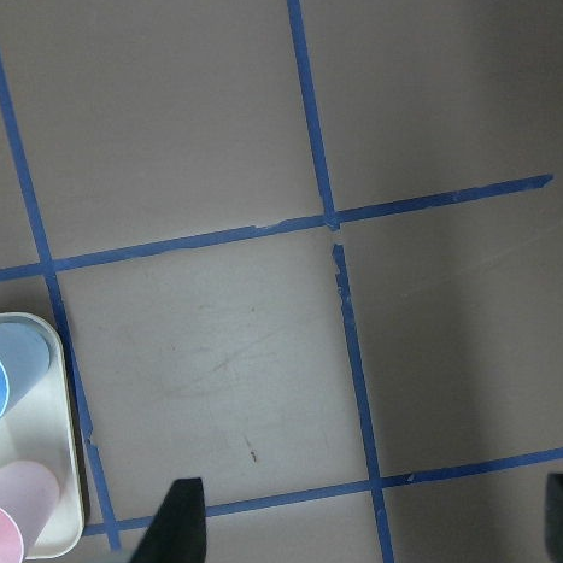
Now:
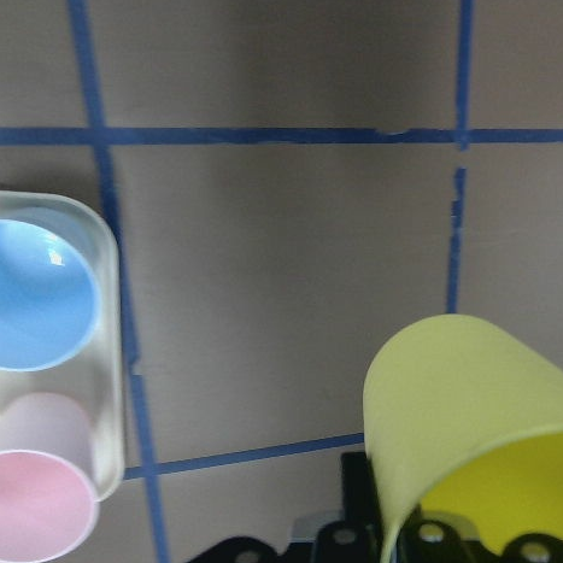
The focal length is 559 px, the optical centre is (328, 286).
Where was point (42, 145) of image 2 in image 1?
[11, 277]
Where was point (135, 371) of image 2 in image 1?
[95, 442]
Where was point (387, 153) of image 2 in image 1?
[267, 245]
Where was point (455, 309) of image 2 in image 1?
[364, 370]
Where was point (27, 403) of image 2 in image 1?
[11, 468]
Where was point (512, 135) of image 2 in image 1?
[380, 212]
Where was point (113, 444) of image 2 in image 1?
[83, 503]
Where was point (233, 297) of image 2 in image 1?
[161, 375]
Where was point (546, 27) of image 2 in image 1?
[386, 121]
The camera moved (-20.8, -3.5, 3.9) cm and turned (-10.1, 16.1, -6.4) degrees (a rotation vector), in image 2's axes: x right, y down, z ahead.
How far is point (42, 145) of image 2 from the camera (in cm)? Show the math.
Same point in image 1: (11, 277)
Lens distortion: small
With the camera's turn undone = (11, 277) rotated by (10.1, -16.1, 6.4) degrees = (-248, 106)
Shift in x = -248 - 42 = -290 px
Pixels from centre = -248 - 328 = -576 px
Depth = (focal length · move right - pixels from centre · move ahead) / shift = (559 · (-20.8) - (-576) · 3.9) / (-290) = (-11627.2 - (-2246.4)) / (-290) = -9380.8 / (-290) = 32.3 cm
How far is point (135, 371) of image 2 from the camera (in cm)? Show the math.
Same point in image 1: (95, 442)
Lens distortion: small
With the camera's turn undone = (95, 442) rotated by (10.1, -16.1, 6.4) degrees = (-122, 318)
Shift in x = -122 - 135 = -257 px
Pixels from centre = -122 - 328 = -450 px
Depth = (focal length · move right - pixels from centre · move ahead) / shift = (559 · (-20.8) - (-450) · 3.9) / (-257) = (-11627.2 - (-1755)) / (-257) = -9872.2 / (-257) = 38.4 cm
